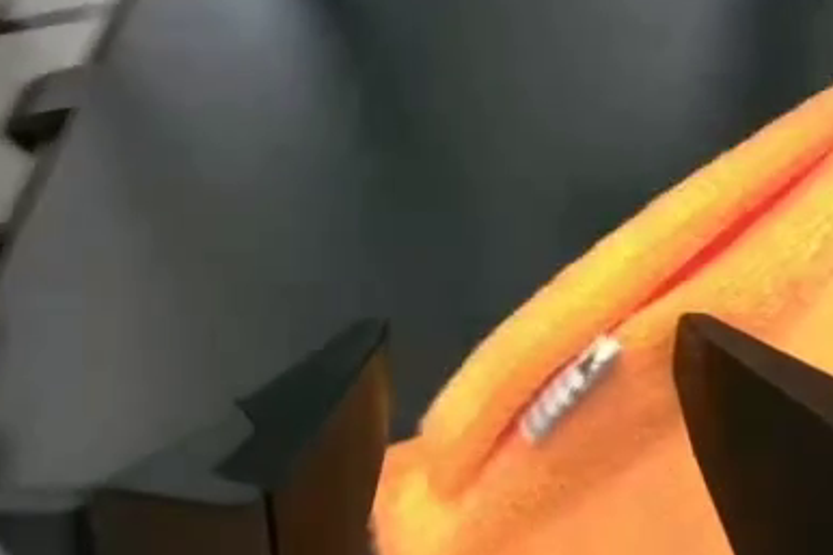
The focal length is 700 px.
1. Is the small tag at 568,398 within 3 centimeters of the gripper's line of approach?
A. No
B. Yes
B
